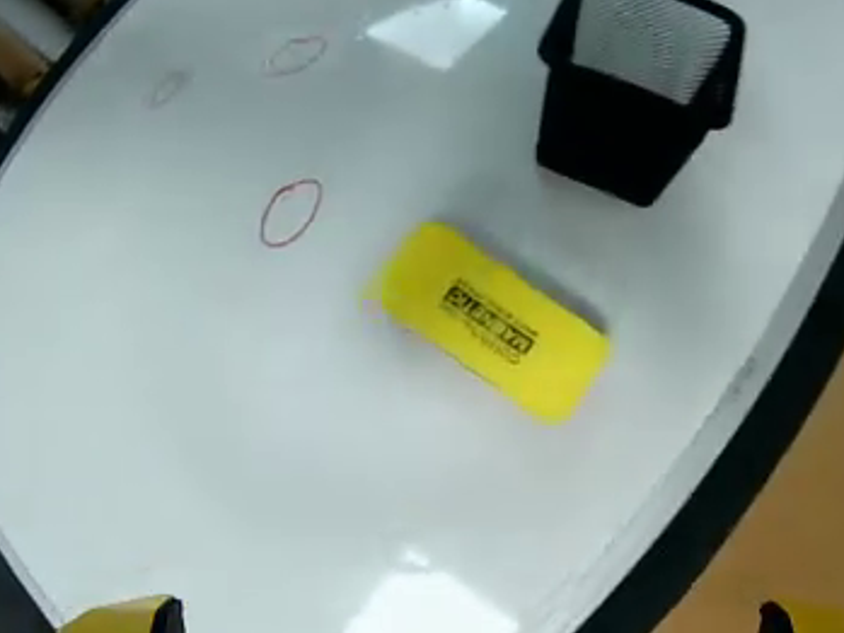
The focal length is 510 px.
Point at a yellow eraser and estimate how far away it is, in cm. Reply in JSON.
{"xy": [446, 291], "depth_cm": 23.2}
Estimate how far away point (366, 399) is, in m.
0.258
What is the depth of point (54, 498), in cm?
26.8
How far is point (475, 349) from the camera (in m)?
0.231
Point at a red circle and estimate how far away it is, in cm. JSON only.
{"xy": [296, 184], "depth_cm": 26.5}
